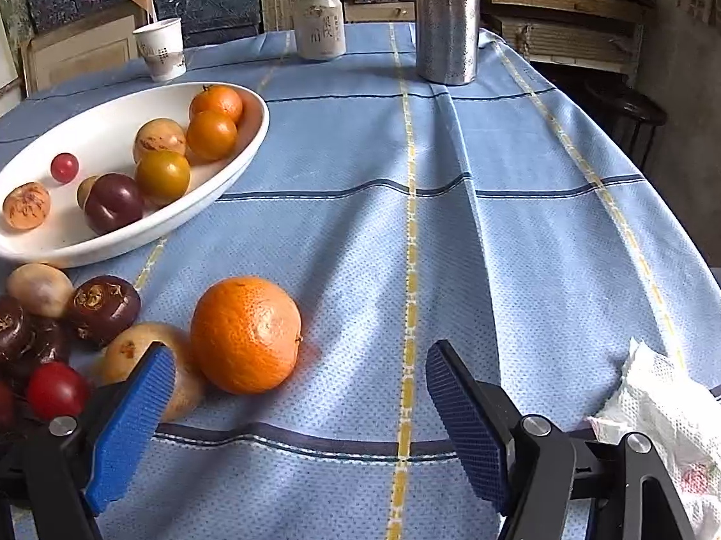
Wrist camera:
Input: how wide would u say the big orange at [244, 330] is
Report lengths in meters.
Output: 0.042 m
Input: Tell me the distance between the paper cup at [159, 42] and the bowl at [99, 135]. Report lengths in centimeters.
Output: 20.2 cm
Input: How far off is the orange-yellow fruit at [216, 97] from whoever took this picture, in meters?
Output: 0.298 m
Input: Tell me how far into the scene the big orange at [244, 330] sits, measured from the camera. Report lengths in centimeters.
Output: 13.6 cm
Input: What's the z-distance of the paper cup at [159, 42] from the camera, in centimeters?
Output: 46.9 cm
